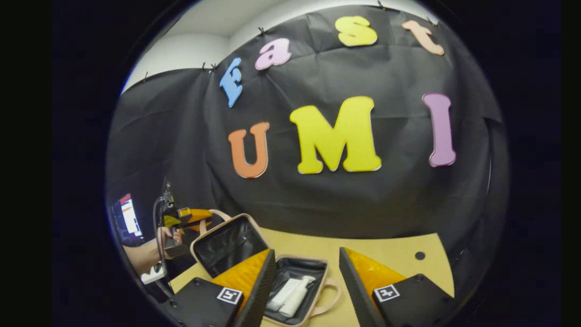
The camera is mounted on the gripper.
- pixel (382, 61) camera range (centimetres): 50.5
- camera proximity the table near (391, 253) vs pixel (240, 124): table near (391, 253)
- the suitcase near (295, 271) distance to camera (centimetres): 51.6
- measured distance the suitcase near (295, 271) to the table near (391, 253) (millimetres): 397
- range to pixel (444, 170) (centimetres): 42.4
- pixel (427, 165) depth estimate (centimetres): 45.2
